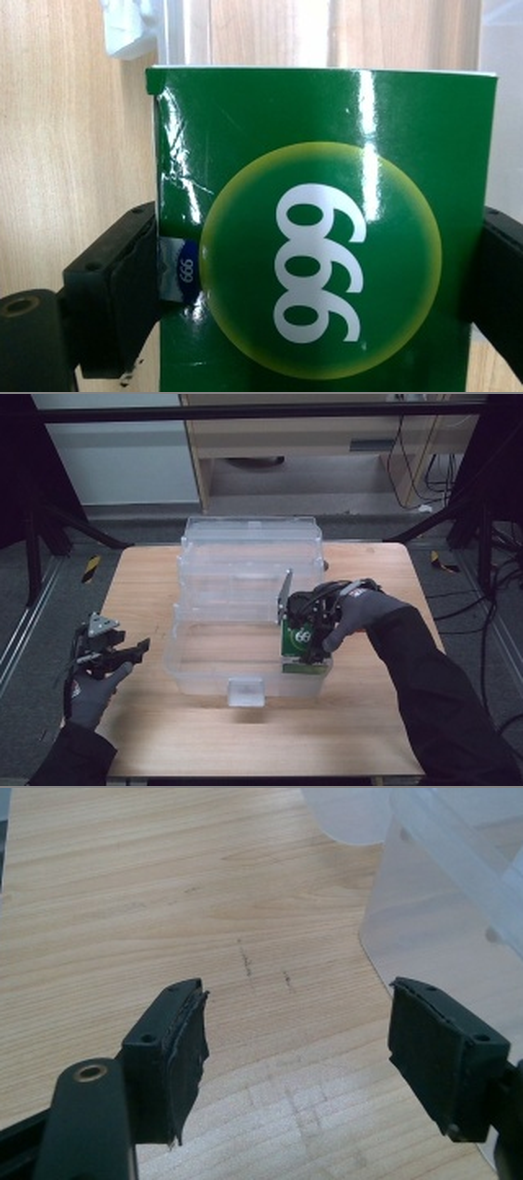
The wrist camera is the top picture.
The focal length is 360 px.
What distance is the green box seen at (324,228) from the camera at?
a: 1.6 cm b: 3.5 cm c: 7.6 cm
c
How far is the green box seen at (324,228) located from pixel (272,221)?
1.1 cm
Report the depth value at pixel (278,124).
a: 4.3 cm b: 7.5 cm
b
I need to know: is pixel (126,71) nearer the camera than pixel (219,285) is?
a: Yes b: No
b
What depth does the camera see pixel (285,332) at?
a: 16.5 cm b: 8.0 cm
b
what depth is pixel (272,221) at
a: 16.4 cm b: 34.8 cm c: 7.7 cm d: 74.0 cm
c
